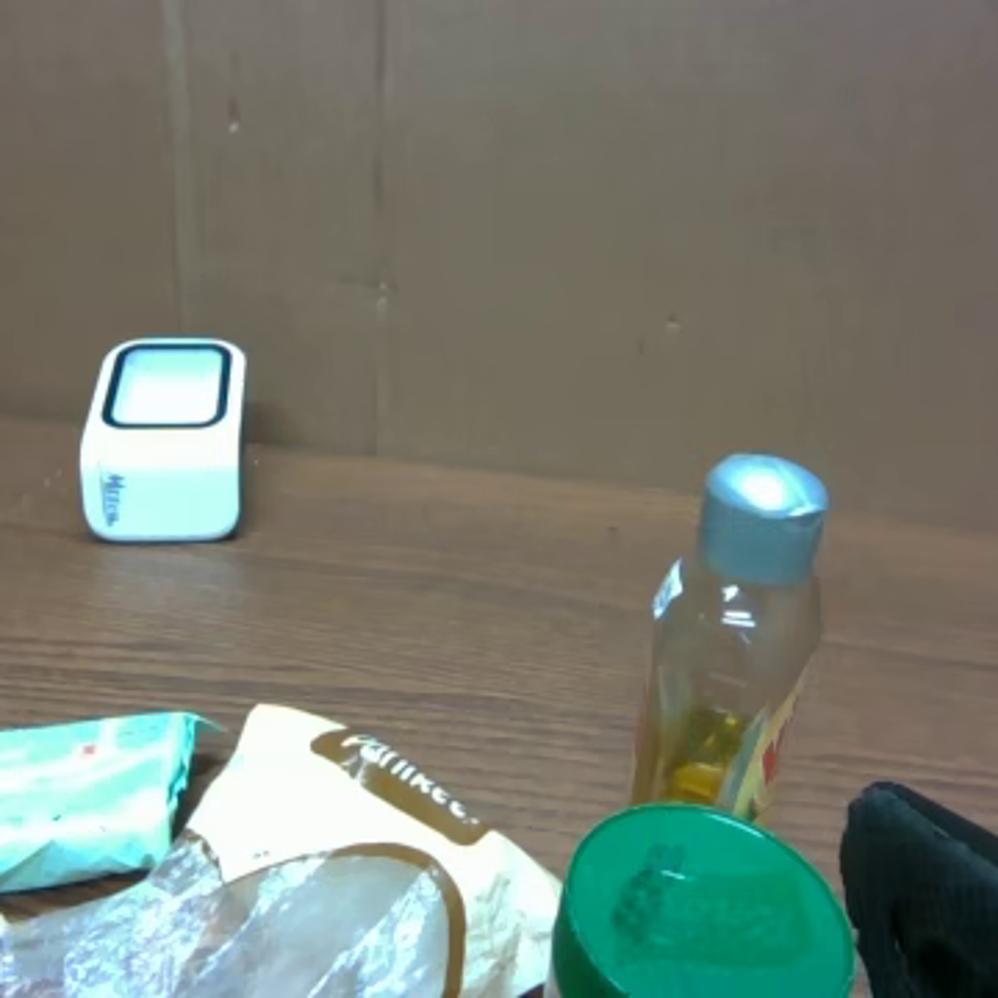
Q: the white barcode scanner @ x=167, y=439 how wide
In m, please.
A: 0.090
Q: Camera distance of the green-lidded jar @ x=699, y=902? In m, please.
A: 0.208
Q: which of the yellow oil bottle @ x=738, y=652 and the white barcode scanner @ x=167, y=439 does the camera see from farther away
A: white barcode scanner
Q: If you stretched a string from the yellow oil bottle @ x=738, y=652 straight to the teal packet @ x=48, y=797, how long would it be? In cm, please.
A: 23.3
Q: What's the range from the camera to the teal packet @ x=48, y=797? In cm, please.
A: 31.0
